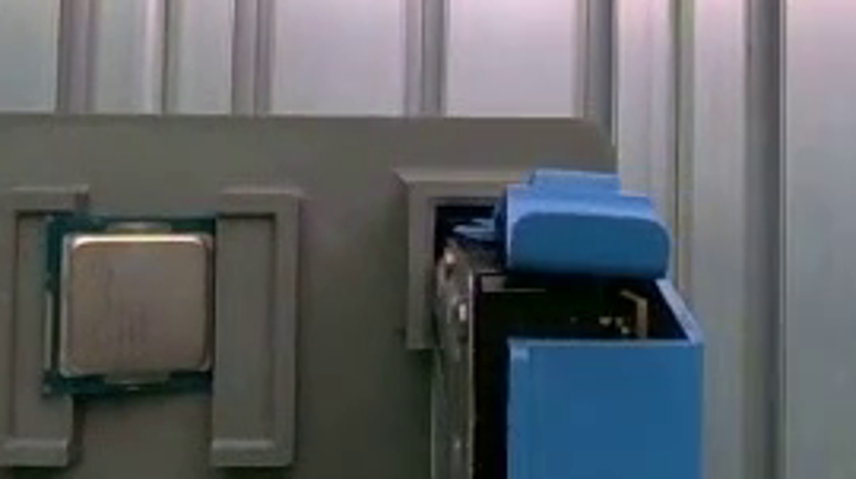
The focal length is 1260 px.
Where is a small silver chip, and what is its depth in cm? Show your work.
Pixel: (134, 287)
Opposite edges: (133, 229), (133, 382)
Apparent size = 382 − 229 = 153 px
Physical size ≈ 3.2 cm
Distance = focal length × physical size / apparent size = 1260 × 3.2 / 153 = 26.4 cm
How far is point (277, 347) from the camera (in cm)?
27.2
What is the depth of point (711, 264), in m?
0.294
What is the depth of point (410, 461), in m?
0.277
